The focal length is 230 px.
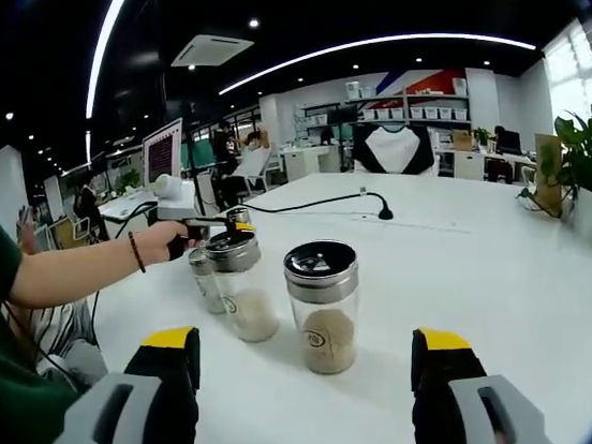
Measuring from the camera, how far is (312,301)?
14.7 cm

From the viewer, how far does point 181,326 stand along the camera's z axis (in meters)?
0.263

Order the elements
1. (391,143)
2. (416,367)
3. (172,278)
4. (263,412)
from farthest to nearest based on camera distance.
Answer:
(391,143) > (172,278) > (263,412) > (416,367)

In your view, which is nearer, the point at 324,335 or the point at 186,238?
the point at 324,335

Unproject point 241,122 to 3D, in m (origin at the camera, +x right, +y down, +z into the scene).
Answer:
(-1.557, -2.830, 5.892)

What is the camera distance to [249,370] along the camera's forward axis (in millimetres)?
194

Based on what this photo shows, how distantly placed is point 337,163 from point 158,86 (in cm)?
378.9

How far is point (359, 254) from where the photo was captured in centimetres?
38.0

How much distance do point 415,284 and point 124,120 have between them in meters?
5.721

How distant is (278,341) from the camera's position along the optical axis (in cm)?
23.0

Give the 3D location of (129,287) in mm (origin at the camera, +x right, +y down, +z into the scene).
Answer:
(-351, 133, 364)

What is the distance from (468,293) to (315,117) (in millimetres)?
5667

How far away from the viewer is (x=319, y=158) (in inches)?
148.20

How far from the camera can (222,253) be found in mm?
194

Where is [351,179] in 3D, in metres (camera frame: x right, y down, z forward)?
(0.245, -0.190, 0.976)

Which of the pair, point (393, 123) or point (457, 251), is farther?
point (393, 123)

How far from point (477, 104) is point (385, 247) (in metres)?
4.882

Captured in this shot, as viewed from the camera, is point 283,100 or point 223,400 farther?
point 283,100

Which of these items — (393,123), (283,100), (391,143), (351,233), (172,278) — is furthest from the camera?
(283,100)

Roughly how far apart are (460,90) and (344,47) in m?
2.468

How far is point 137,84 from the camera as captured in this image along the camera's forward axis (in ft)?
8.772

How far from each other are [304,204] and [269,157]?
2.146m

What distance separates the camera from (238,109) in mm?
5660
